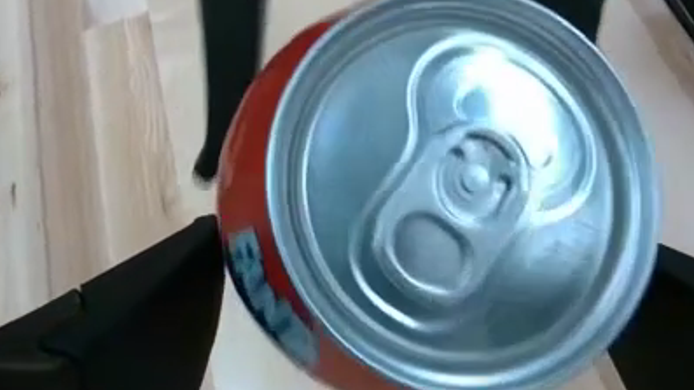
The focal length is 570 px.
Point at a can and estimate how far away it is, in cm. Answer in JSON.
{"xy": [439, 184], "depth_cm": 7.8}
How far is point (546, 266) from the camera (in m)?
0.08
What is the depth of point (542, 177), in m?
0.08
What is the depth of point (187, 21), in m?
0.37
